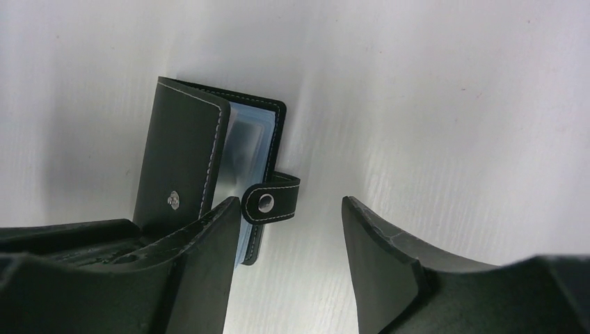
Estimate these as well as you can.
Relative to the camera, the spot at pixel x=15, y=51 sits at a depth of 18.4 centimetres.
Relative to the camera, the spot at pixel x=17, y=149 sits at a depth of 19.2 centimetres.
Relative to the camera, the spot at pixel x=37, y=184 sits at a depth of 19.4 centimetres.
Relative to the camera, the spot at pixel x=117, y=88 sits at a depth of 18.2 centimetres.
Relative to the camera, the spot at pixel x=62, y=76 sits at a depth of 18.4 centimetres.
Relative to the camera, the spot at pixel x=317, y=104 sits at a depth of 17.6 centimetres.
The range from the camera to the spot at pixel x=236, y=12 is 17.3 centimetres.
